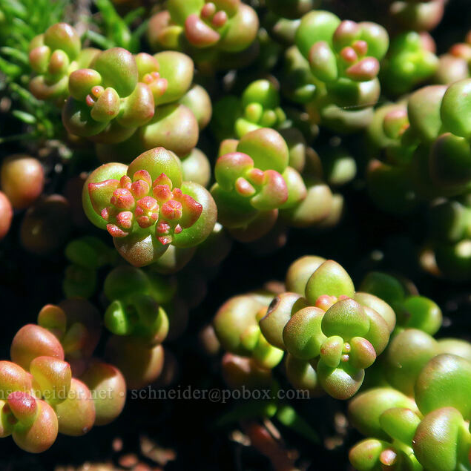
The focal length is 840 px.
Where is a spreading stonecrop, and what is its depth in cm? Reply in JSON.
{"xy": [119, 93], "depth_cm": 8.9}
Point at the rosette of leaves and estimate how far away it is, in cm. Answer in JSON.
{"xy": [51, 382], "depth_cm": 8.5}
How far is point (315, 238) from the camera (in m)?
0.111
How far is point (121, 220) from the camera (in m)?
0.081
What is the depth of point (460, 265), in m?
0.100
